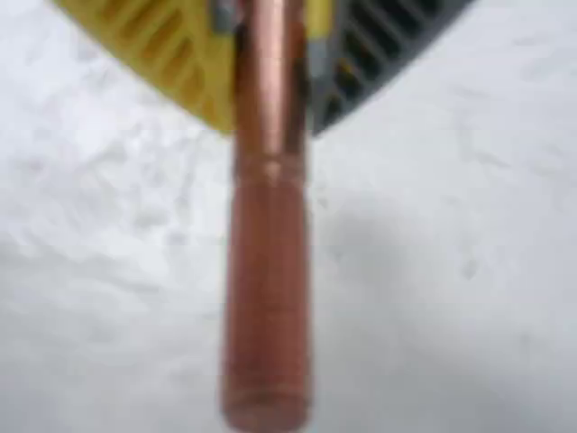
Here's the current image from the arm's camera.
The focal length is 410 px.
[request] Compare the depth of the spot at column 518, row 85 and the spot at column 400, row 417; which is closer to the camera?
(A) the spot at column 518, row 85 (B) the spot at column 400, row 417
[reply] A
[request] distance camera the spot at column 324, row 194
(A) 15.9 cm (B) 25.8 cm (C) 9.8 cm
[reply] A
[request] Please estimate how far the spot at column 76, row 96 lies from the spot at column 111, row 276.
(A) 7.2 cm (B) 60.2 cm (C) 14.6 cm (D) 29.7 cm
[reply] A
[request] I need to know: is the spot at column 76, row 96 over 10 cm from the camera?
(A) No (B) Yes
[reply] B
